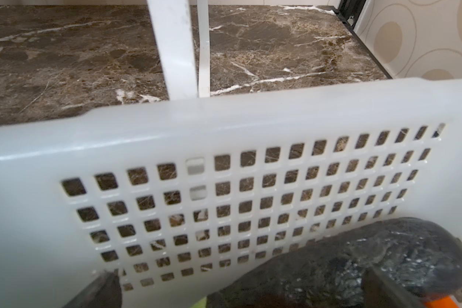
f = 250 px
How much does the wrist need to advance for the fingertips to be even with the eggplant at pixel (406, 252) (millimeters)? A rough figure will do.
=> 22
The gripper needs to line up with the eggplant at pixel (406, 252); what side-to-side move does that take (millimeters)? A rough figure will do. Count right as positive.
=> 81
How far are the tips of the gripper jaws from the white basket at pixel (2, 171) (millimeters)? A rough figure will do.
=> 85
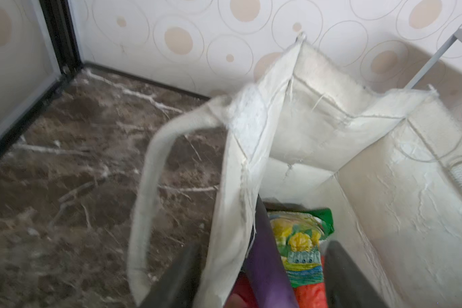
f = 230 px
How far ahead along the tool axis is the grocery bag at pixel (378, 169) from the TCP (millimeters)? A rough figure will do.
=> 144
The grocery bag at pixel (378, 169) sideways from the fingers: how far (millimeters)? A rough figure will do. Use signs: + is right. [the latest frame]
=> 134
